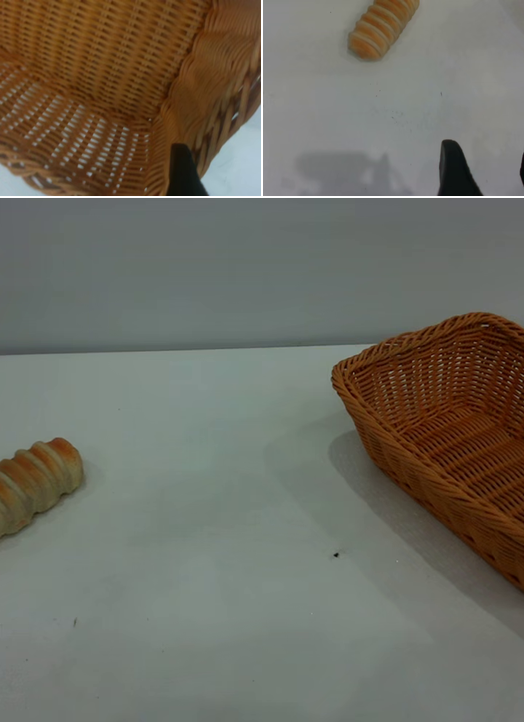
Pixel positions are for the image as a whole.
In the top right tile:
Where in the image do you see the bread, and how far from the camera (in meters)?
(381, 28), 0.375 meters

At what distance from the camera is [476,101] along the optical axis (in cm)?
42.0

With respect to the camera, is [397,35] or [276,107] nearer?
[276,107]

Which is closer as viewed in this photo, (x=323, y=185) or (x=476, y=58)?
(x=323, y=185)

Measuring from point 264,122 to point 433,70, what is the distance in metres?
0.268

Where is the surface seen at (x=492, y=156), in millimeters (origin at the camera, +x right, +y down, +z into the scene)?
(153, 89, 404)

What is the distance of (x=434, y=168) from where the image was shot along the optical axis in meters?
0.098

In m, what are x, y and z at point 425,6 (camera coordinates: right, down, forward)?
(0.051, -0.166, 0.443)

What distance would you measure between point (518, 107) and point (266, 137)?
39.8 centimetres

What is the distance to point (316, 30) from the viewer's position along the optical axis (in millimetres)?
395

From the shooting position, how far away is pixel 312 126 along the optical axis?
0.361m

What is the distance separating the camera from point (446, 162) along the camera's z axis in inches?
4.02

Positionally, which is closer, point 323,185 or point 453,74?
point 323,185

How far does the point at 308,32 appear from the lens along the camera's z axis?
1.286 ft

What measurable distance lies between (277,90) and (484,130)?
12.82 inches

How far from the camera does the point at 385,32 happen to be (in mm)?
376

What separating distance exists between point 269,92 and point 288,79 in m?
0.031

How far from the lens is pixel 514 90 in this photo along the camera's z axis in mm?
438
